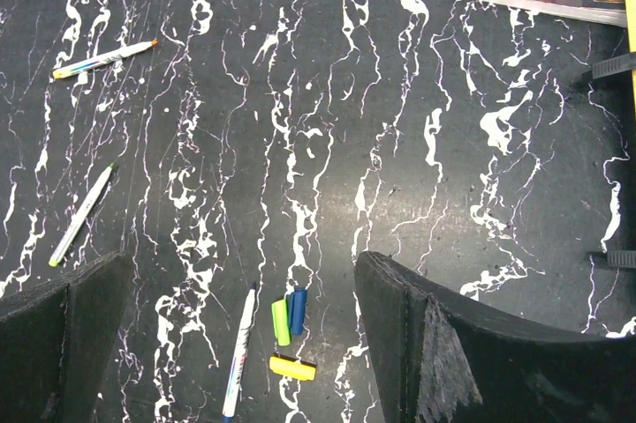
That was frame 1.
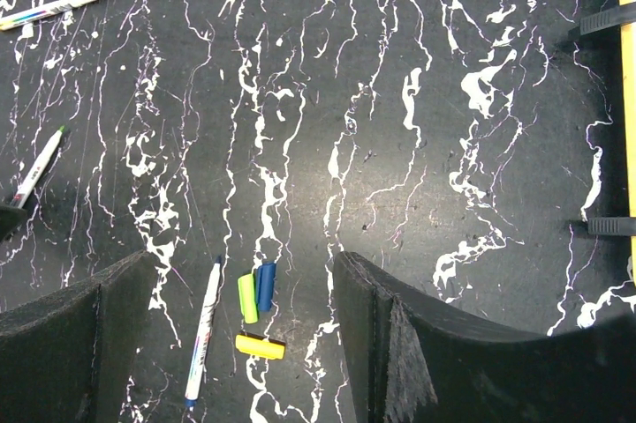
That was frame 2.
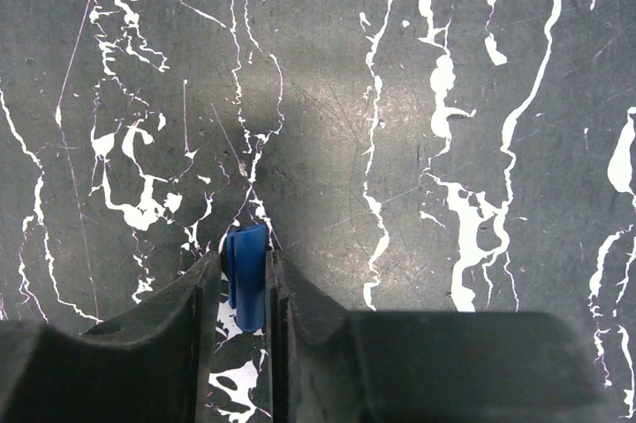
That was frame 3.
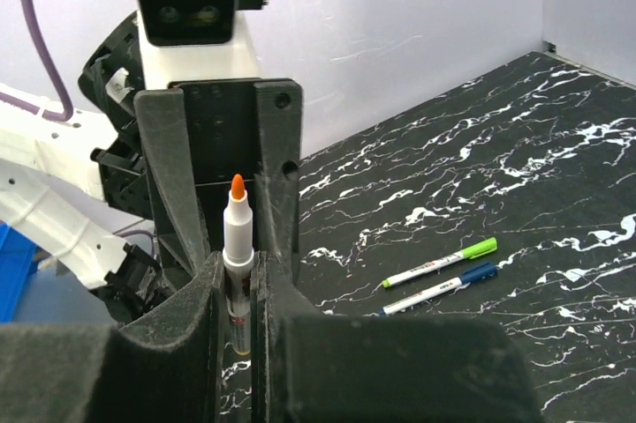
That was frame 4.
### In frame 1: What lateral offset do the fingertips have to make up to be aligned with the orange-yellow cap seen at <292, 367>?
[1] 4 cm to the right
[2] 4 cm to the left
[1]

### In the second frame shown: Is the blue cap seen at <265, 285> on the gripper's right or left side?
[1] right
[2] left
[1]

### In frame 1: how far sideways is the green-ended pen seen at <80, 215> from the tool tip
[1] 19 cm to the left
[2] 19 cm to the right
[1]

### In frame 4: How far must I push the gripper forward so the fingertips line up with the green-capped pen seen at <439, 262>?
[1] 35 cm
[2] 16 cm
[2]

